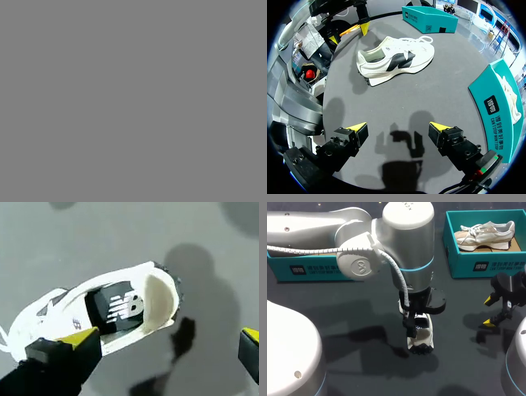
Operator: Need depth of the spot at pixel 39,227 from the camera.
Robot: 30.3 centimeters
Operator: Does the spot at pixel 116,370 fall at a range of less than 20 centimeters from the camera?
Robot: No
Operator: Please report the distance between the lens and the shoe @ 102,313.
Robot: 24.6 centimeters
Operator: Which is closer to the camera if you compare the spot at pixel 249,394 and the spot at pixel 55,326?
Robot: The spot at pixel 55,326
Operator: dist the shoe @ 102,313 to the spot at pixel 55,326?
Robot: 6.6 centimeters
